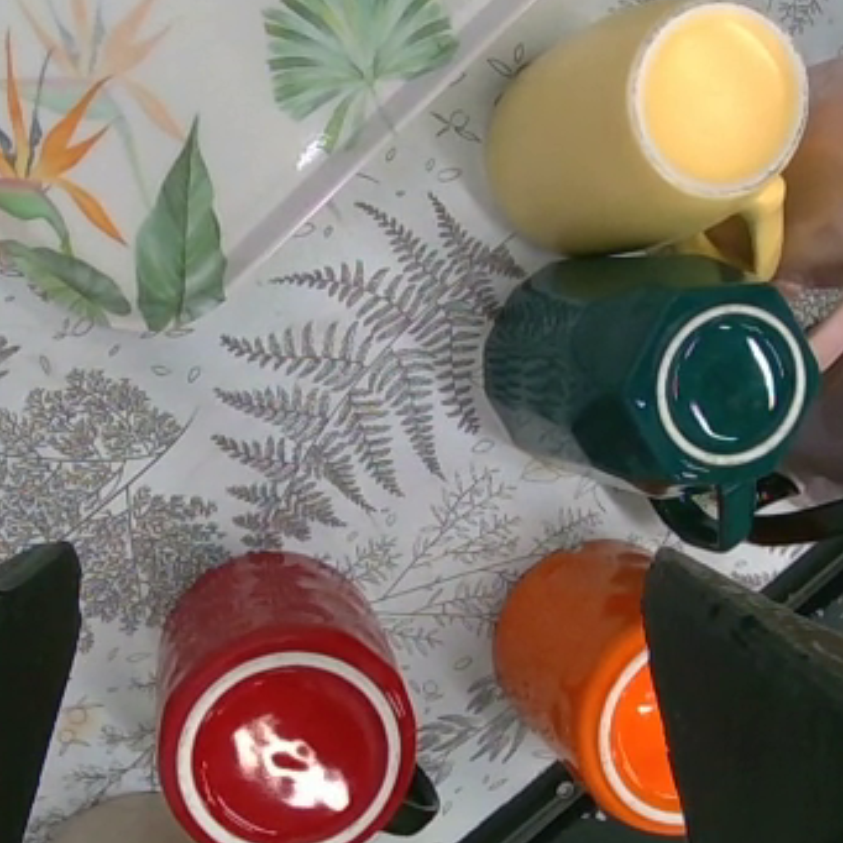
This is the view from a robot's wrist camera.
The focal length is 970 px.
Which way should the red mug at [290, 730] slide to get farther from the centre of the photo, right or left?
Left
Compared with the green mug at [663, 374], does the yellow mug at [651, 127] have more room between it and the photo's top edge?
No
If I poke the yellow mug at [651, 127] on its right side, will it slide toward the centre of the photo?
Yes
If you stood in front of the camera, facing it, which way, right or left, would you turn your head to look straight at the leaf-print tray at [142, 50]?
Right
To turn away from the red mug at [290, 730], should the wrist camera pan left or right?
Right
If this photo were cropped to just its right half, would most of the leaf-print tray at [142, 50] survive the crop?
No
